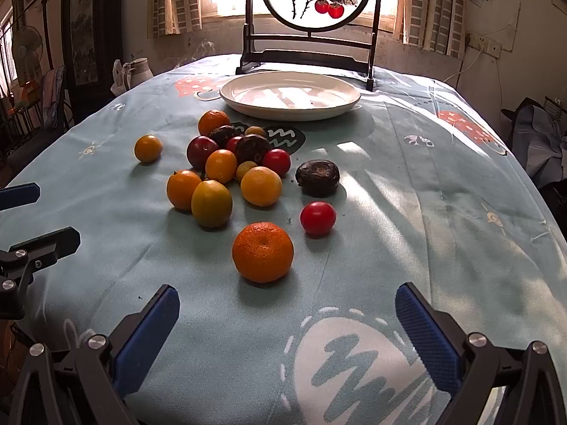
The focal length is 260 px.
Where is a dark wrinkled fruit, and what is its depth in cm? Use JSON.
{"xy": [316, 177], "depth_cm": 25.8}
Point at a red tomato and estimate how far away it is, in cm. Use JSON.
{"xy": [318, 215], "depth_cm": 21.4}
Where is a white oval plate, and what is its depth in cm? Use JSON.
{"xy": [265, 95], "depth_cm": 46.9}
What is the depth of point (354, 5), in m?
0.47
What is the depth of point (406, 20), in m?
0.76
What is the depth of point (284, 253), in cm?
17.9
